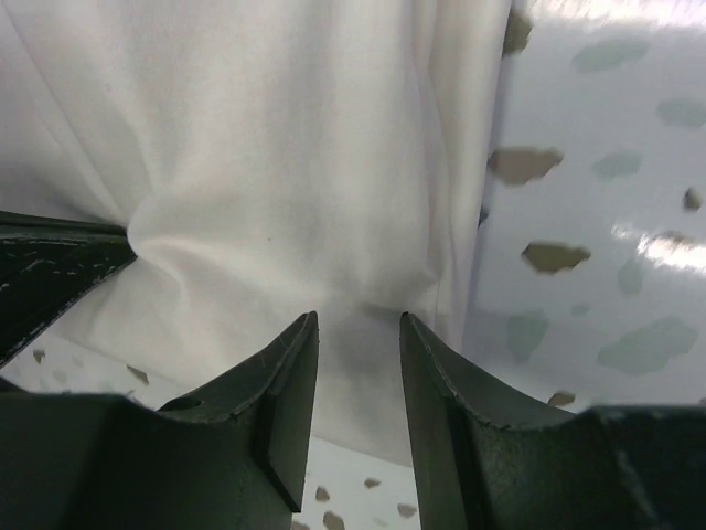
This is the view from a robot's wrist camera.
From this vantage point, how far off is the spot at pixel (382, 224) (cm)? 15 cm.
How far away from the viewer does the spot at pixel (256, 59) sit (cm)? 15 cm.
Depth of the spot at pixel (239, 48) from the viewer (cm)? 15 cm.
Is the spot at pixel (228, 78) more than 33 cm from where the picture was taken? No.
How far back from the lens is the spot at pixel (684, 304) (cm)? 13 cm.
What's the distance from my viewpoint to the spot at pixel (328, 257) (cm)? 16 cm.
